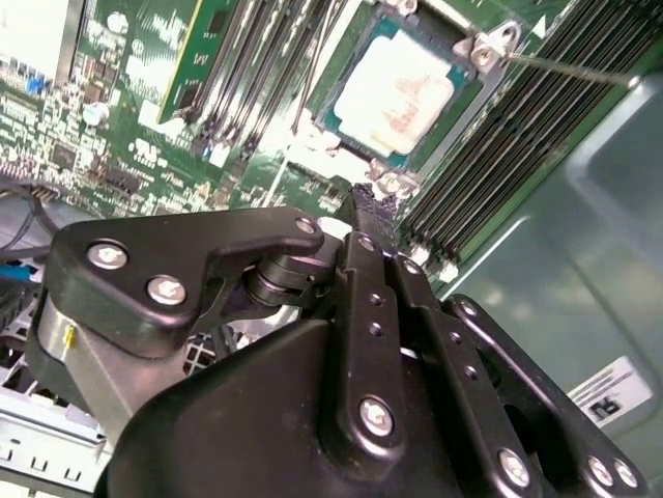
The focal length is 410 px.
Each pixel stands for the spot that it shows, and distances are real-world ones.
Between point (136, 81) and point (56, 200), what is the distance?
101 millimetres

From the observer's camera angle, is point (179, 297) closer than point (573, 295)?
Yes

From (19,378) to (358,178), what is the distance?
0.674 feet

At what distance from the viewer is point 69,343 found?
0.231ft

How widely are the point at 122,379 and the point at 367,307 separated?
48 mm

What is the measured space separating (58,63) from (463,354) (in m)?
0.206

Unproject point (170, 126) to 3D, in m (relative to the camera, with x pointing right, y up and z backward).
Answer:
(-0.071, 0.054, -0.183)

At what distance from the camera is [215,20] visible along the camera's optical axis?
6.30 inches

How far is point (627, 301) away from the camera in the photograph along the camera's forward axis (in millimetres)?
144

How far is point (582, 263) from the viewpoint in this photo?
0.169m

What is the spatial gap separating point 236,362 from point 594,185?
183mm

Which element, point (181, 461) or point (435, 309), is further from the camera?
point (435, 309)

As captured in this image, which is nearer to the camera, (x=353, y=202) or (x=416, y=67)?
(x=353, y=202)

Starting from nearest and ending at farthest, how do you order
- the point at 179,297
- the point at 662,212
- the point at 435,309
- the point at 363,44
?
the point at 179,297 < the point at 435,309 < the point at 662,212 < the point at 363,44

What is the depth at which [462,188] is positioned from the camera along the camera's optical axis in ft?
0.696

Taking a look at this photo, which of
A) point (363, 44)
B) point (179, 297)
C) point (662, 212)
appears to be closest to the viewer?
point (179, 297)

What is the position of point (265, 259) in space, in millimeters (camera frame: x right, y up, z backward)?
(-17, -3, -107)

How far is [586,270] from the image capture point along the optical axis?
16.5cm

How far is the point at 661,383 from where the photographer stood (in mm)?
123

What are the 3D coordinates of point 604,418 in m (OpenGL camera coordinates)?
(0.090, -0.056, -0.133)

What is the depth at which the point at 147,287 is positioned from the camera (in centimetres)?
6.9

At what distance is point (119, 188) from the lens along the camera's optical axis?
22.4cm

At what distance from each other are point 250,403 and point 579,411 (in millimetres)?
79
